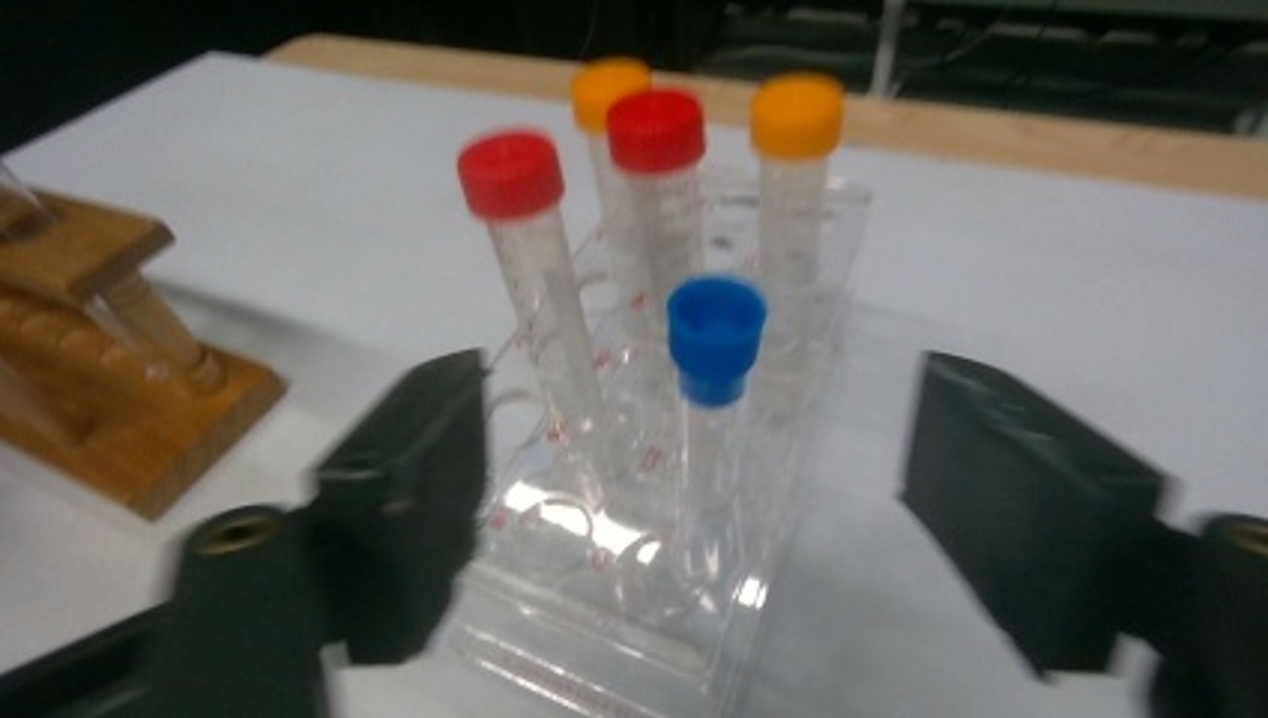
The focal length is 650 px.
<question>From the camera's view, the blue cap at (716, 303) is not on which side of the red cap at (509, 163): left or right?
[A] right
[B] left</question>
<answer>B</answer>
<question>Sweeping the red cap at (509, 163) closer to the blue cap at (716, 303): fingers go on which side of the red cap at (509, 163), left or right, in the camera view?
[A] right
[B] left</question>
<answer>B</answer>
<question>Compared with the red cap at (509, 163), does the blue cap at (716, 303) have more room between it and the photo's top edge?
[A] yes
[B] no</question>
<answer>A</answer>
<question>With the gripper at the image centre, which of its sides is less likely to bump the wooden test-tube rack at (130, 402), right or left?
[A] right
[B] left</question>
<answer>A</answer>
